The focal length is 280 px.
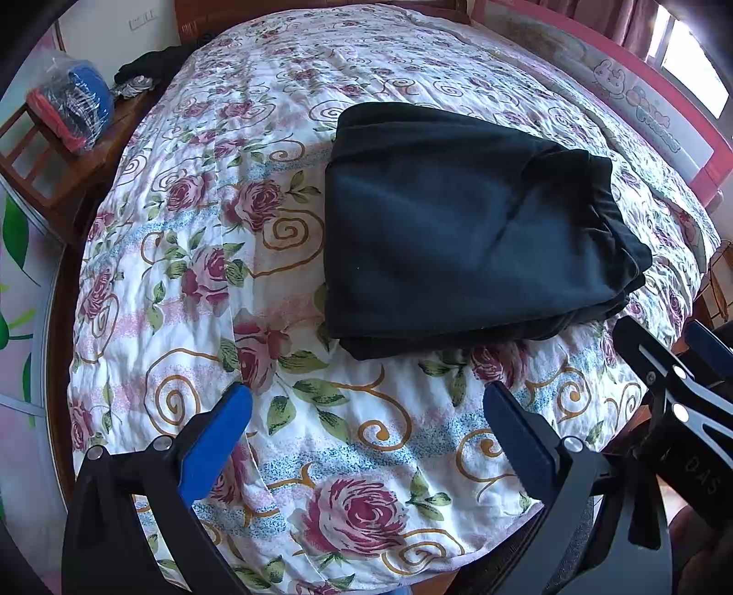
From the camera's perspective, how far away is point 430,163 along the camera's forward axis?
8.11 inches

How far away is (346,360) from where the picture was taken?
0.184 meters

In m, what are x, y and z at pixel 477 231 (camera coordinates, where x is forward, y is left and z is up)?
(0.186, -0.080, 0.054)

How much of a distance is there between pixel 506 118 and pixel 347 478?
1.795ft

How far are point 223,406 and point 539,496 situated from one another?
10.9 centimetres

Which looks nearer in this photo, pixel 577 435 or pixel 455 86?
pixel 577 435

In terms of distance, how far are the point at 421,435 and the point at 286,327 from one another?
11.8 cm

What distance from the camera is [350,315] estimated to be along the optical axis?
157mm

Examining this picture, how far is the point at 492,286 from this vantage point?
0.506 feet

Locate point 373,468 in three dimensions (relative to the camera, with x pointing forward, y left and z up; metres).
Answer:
(0.158, -0.004, -0.103)

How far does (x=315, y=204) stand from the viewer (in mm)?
247

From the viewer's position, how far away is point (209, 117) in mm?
348

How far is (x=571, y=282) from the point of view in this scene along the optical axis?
0.162 m

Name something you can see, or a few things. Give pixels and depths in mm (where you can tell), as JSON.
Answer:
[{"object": "pants", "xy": [463, 228], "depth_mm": 184}, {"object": "wooden chair", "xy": [95, 171]}, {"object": "bed", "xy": [320, 434], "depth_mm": 163}]

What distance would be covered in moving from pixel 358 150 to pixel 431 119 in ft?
0.251

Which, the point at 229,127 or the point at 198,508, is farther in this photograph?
the point at 229,127

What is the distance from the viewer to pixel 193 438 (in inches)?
2.68
